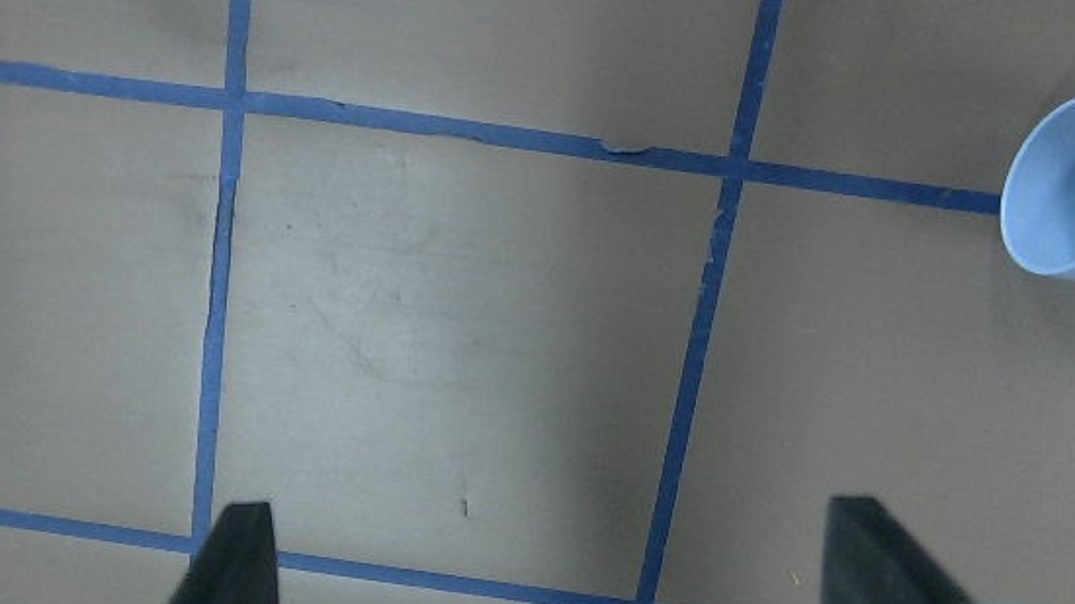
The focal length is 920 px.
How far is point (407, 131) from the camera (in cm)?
43.0
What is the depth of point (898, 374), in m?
0.451
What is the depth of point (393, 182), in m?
0.436
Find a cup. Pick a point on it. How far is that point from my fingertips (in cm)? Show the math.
Where the fingertips would meet: pixel (549, 519), depth: about 15.9 cm
Cup: pixel (1046, 198), depth: about 42.0 cm
Ahead = object depth - fingertip depth = 42.0 - 15.9 = 26.1 cm
Right of the fingertips: about 24.8 cm
Down from the fingertips: about -8.4 cm
Total distance = sqrt(ahead^2 + right^2 + down^2) = sqrt(26.1^2 + 24.8^2 + (-8.4)^2) = 37.0 cm
